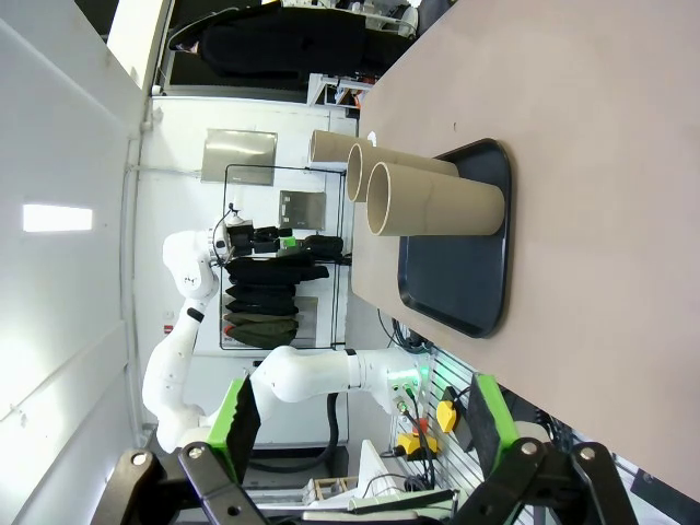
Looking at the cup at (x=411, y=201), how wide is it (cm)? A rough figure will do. 7
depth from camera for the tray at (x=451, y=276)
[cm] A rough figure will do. 60
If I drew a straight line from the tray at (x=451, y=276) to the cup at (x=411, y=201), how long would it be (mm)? 218
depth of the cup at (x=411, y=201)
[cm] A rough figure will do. 42
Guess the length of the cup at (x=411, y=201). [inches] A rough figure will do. 7
